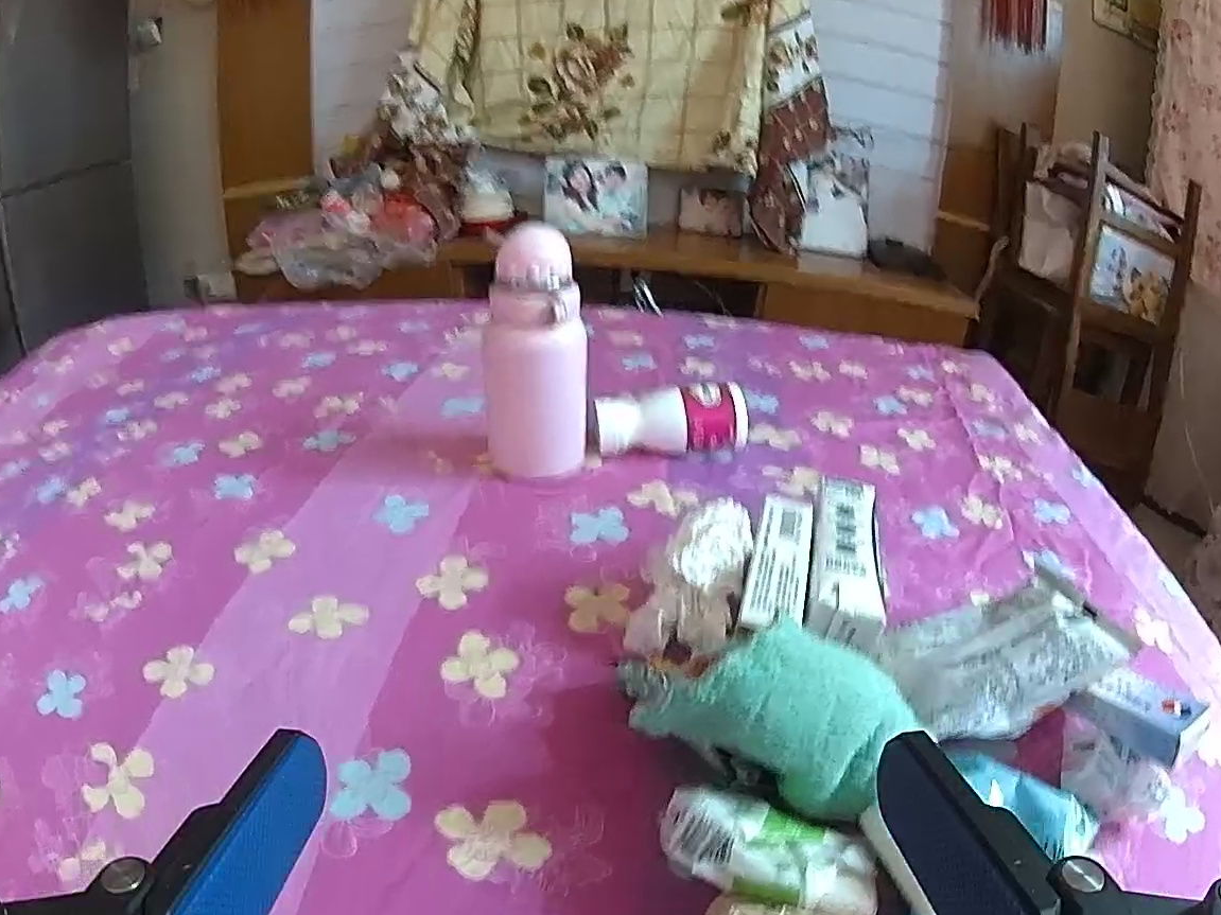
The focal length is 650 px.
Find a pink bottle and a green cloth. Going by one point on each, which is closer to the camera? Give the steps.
Pink bottle: pixel (536, 336), depth ≈ 38.4 cm
Green cloth: pixel (789, 700), depth ≈ 20.6 cm
Depths: 20.6 < 38.4
Answer: green cloth
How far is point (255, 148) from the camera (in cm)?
146.0
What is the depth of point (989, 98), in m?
1.213
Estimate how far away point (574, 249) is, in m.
1.374
